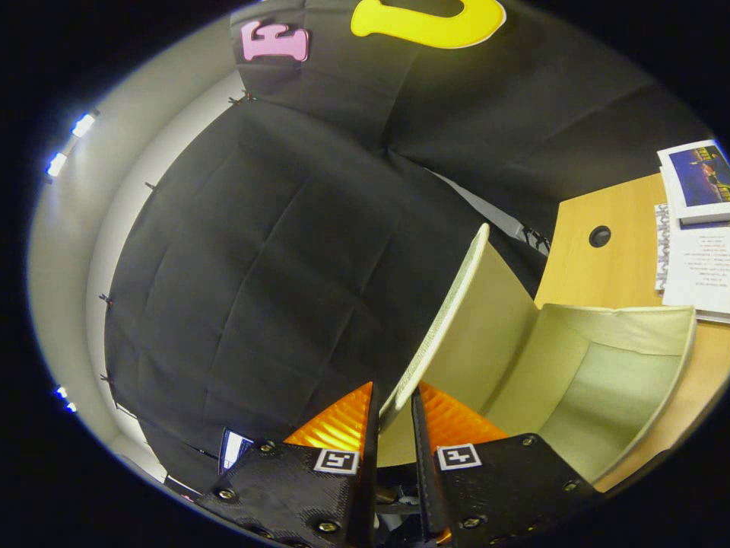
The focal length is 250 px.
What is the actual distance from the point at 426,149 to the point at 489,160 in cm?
22.8

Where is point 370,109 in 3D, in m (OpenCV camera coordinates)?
(-0.002, -0.631, 0.661)

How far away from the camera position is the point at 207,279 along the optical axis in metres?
0.840

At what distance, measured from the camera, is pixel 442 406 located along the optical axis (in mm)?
98

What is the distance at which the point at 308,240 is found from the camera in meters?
0.873

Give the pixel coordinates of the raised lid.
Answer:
(443, 320)

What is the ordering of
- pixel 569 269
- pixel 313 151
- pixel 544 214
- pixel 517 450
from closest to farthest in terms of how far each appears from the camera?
pixel 517 450 → pixel 569 269 → pixel 544 214 → pixel 313 151

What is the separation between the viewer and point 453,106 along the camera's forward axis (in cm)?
48.0

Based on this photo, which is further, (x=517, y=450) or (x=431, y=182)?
(x=431, y=182)

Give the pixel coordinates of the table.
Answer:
(621, 266)

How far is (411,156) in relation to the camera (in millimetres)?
820

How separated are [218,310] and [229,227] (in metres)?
0.370

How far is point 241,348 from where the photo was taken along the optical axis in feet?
2.660

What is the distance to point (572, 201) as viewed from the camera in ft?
1.566

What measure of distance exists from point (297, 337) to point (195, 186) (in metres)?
0.918

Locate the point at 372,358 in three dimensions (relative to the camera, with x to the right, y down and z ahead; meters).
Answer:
(0.020, 0.338, 0.825)

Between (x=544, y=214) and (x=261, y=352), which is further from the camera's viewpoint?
(x=261, y=352)

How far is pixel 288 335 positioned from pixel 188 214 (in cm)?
75.5

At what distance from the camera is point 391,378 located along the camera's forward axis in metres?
0.823

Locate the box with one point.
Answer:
[606,380]
